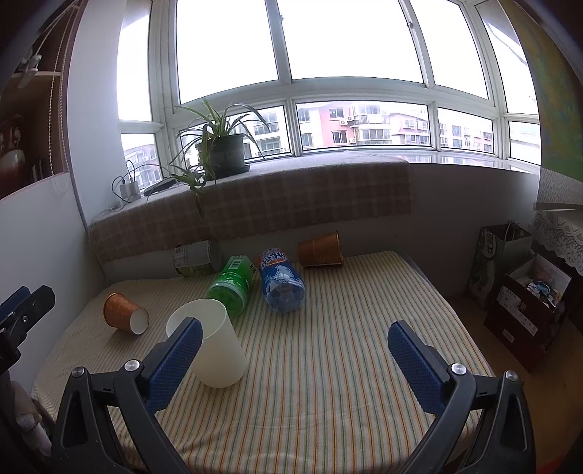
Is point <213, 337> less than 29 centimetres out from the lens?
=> yes
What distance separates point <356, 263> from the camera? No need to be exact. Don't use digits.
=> forty-seven centimetres
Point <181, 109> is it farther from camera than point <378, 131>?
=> no
